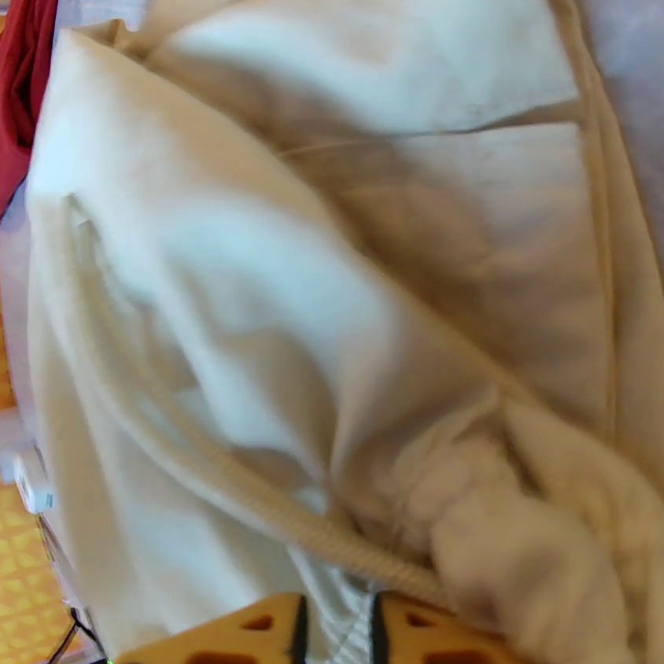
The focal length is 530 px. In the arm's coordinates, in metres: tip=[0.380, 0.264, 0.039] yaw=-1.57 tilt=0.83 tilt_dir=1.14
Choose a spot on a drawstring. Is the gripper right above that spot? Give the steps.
Drawstring: pixel (291, 514)
Where the gripper would land: (436, 529)
Offset right in the picture ≈ -0.008 m
Offset up in the picture ≈ 0.016 m
Picture right, in the arm's axes = (cos(yaw), sin(yaw)) = (cos(-1.57), sin(-1.57)) = (0.001, -1.000)
Picture up, in the arm's axes = (-sin(yaw), cos(yaw)) = (1.000, 0.001)
Move = offset right · picture right + offset up · picture up = -0.008 · (0.001, -1.000) + 0.016 · (1.000, 0.001) = (0.016, 0.008) m
Target = tip + move = (0.380, 0.264) + (0.016, 0.008) = (0.396, 0.272) m
Distance to move = √(0.016² + 0.008²) = 0.018 m
Lined up (within 0.02 m)? 0.018 < 0.02, so yes
